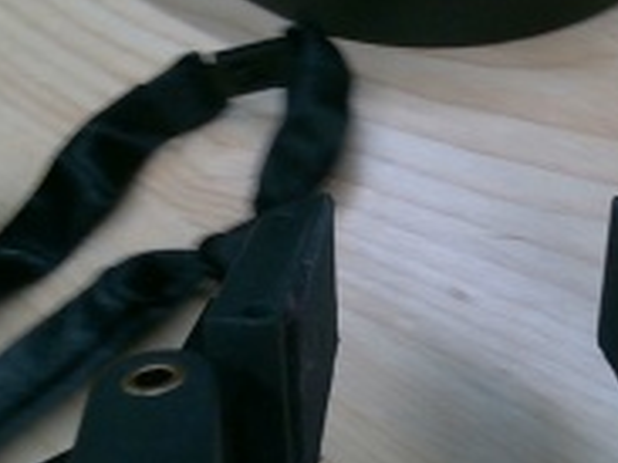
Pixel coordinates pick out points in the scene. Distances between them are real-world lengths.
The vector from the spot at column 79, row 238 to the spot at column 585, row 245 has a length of 102 mm.
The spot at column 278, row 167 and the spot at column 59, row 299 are 52 mm apart.
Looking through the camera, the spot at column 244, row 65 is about 157 mm away.
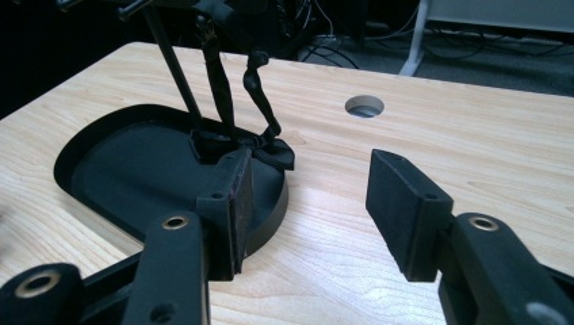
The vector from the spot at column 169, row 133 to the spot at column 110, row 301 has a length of 361 mm.
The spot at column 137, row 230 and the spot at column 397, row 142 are 290 mm apart.
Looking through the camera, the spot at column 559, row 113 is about 332 mm away.
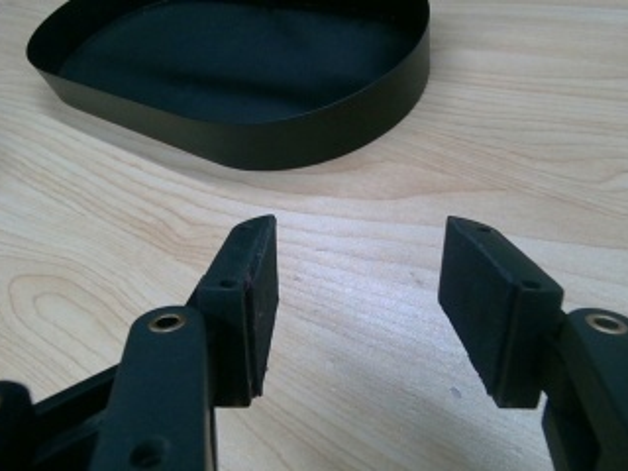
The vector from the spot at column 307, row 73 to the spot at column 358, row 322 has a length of 163 mm.
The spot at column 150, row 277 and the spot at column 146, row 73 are 175 mm apart.
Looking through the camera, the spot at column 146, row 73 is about 297 mm away.
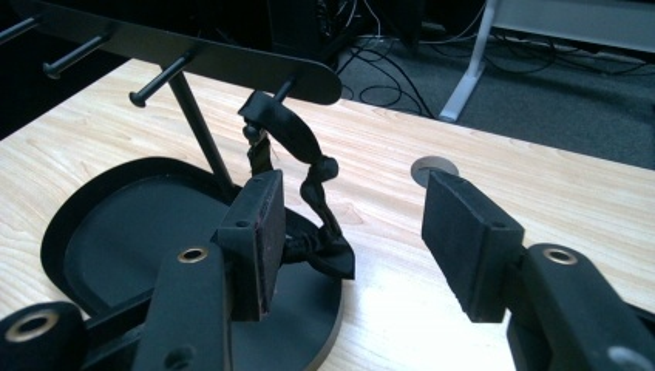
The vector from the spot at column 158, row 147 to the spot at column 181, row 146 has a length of 30 mm.
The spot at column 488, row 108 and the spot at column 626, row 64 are 767 mm apart.
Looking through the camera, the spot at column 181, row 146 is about 419 mm away.
